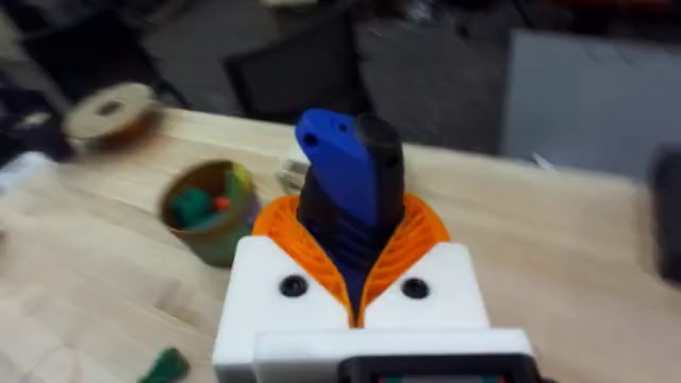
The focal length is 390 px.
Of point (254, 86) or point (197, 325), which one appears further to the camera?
point (254, 86)

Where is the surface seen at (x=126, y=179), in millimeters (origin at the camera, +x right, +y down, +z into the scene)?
(-457, -13, 811)

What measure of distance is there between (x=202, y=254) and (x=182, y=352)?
13.0 centimetres

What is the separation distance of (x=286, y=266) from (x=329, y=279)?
0.016 m

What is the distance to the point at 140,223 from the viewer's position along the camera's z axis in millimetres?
701

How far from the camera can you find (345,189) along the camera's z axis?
16.6cm

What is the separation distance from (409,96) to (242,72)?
157.9 cm

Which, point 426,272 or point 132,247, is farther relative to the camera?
point 132,247

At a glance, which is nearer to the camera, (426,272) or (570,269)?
(426,272)

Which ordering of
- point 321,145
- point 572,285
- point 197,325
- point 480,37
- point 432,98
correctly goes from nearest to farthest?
1. point 321,145
2. point 572,285
3. point 197,325
4. point 432,98
5. point 480,37

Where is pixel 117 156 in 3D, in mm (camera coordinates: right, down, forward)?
(-514, -65, 879)

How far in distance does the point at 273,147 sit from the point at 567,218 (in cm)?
54.1

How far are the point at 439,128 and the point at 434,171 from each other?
5.318 ft

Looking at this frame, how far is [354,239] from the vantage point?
0.557 ft

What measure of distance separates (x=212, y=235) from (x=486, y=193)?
1.360 ft

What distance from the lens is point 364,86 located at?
4.634 feet

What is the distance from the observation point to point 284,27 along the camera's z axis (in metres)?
2.962

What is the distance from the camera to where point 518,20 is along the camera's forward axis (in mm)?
2952

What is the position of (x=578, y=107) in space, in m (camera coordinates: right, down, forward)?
(0.796, -0.265, 1.327)

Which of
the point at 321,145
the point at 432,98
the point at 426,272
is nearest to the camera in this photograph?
the point at 426,272

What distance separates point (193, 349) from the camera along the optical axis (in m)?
0.507

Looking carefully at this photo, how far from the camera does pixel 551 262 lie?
1.666ft

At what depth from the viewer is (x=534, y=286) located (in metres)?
0.488
